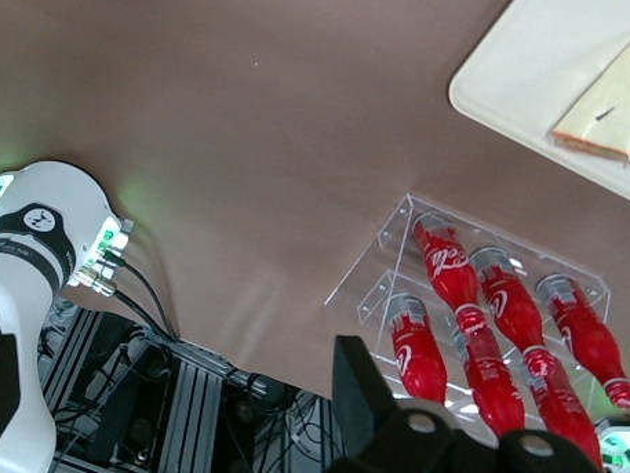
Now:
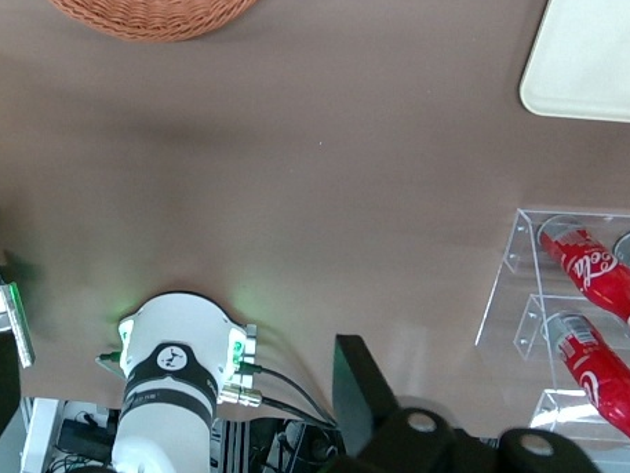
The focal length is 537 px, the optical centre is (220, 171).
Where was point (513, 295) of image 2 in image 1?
[372, 269]
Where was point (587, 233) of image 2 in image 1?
[455, 233]
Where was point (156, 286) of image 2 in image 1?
[48, 150]
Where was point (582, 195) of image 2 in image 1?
[464, 199]
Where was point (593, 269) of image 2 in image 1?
[447, 262]
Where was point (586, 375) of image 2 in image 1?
[404, 348]
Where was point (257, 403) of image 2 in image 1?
[108, 293]
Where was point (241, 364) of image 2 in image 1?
[107, 253]
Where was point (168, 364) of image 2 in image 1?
[34, 224]
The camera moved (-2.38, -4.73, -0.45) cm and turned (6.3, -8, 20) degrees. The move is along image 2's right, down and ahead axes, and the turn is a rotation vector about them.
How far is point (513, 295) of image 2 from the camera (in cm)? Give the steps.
In image 1: (372, 269)
Lens distortion: small
Corrected for the turn = (372, 269) rotated by (-6.3, 8, -20) degrees = (497, 261)
Parallax in y = 261 − 295 = -34 px
Pixels from centre = 261 − 171 = 90 px
Depth = (focal length × move down − pixels from centre × move ahead) / parallax = (537 × (-4.73) − 90 × (-0.45)) / (-34) = (-2540.01 − (-40.5)) / (-34) = -2499.51 / (-34) = 73.5 cm
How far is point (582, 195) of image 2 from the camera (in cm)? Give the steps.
In image 1: (464, 199)
Lens distortion: small
Corrected for the turn = (464, 199) rotated by (-6.3, 8, -20) degrees = (566, 156)
Parallax in y = 156 − 195 = -39 px
Pixels from centre = 156 − 171 = -15 px
Depth = (focal length × move down − pixels from centre × move ahead) / parallax = (537 × (-4.73) − (-15) × (-0.45)) / (-39) = (-2540.01 − 6.75) / (-39) = -2546.76 / (-39) = 65.3 cm
